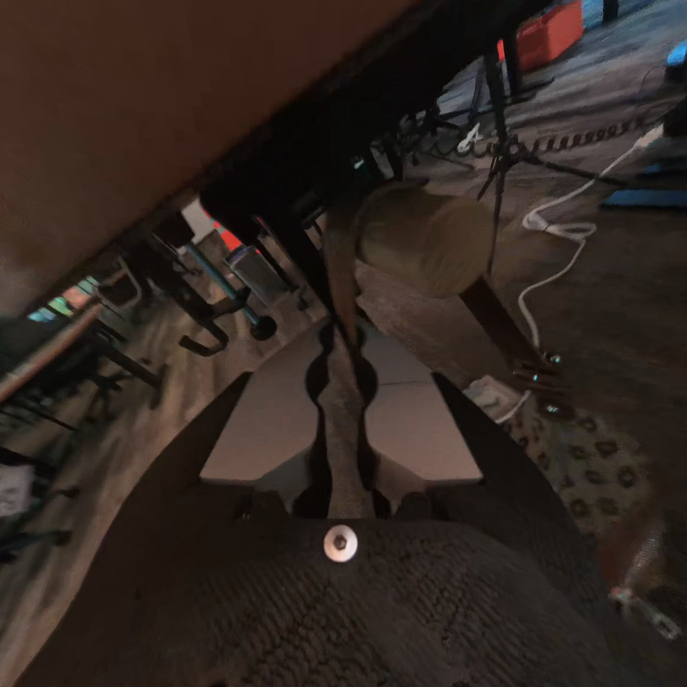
### In this picture, how far from the camera is point [671, 13]? Answer in a sentence.
The z-distance from the camera to point [671, 13] is 1.86m.

### Depth to point [310, 301], please. Answer in a sentence.
From where the picture was taken, point [310, 301] is about 1.80m away.

### Could you work out the distance between point [57, 581] and point [322, 22]? Answer in a sentence.
The estimated distance from point [322, 22] to point [57, 581] is 2.14m.

